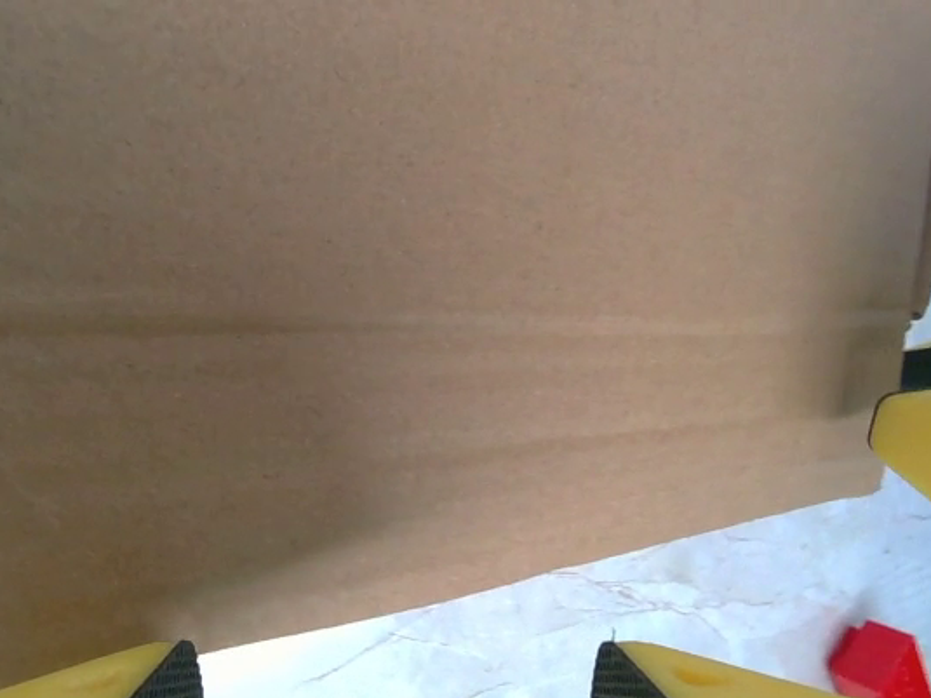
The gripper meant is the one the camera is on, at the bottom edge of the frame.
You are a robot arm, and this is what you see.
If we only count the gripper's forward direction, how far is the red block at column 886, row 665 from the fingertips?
14.5 centimeters.
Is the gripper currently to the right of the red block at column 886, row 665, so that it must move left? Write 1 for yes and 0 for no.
0
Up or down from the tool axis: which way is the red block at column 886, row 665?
Down.
